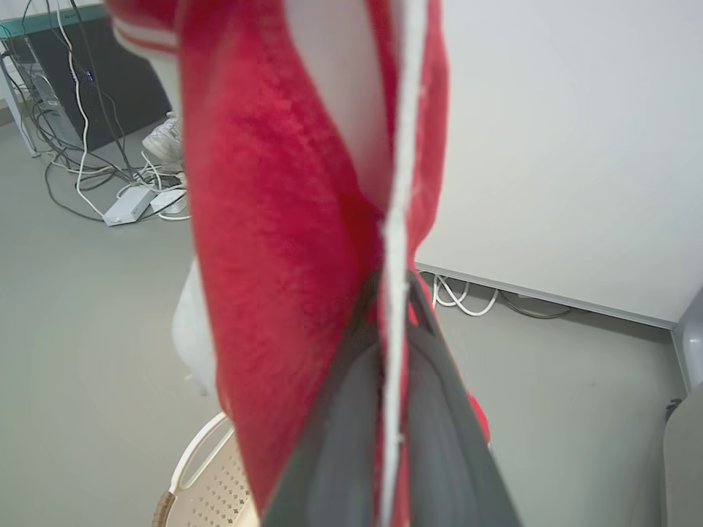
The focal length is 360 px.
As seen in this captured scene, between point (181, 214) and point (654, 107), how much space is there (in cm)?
116.1

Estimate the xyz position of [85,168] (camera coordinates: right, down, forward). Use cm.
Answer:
(-101.9, -36.5, 146.7)

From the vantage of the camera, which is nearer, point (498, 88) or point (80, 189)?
point (498, 88)

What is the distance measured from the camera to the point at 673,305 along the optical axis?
534mm

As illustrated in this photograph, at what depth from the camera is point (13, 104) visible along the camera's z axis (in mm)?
1507

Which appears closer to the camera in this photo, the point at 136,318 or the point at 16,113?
the point at 136,318

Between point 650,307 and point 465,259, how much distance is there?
1.090 ft

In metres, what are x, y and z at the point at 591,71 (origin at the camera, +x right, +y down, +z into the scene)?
(0.297, -0.241, 0.405)

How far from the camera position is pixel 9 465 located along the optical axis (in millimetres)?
600

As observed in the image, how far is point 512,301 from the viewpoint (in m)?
0.73

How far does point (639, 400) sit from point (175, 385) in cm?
81.2

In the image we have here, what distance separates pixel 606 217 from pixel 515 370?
0.30 meters

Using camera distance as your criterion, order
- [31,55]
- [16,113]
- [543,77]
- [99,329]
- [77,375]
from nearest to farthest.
1. [543,77]
2. [77,375]
3. [99,329]
4. [31,55]
5. [16,113]

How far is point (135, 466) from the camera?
57.8cm

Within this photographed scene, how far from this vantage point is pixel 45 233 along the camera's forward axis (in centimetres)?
113.7

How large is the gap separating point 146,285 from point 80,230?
41.0 cm

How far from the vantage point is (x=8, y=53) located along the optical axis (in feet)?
4.26

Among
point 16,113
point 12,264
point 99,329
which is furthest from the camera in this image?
point 16,113

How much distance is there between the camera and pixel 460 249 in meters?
0.67

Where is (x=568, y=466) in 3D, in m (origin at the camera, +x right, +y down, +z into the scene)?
(0.318, 0.301, 0.486)

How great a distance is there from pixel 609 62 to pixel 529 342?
479 millimetres

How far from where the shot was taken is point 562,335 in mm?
657

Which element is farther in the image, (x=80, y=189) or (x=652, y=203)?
(x=80, y=189)
